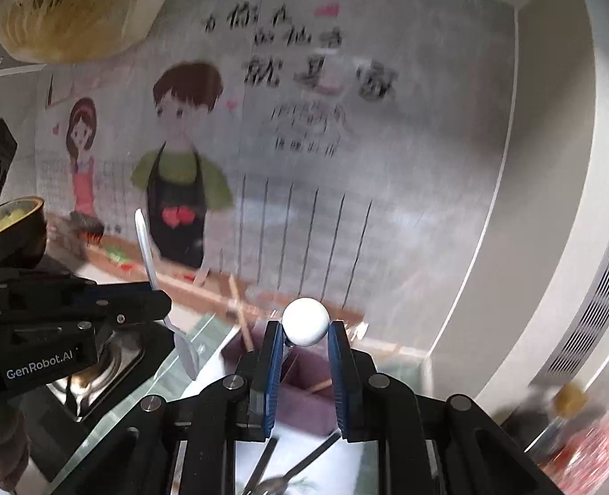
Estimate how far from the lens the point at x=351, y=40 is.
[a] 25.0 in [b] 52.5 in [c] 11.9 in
c
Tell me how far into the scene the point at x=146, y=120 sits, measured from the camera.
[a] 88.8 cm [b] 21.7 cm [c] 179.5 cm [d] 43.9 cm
d
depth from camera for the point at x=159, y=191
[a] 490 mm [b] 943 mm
a
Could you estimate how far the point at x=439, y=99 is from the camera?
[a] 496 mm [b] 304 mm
b
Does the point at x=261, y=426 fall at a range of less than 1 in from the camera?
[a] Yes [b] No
b
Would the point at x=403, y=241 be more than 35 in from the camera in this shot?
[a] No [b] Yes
a
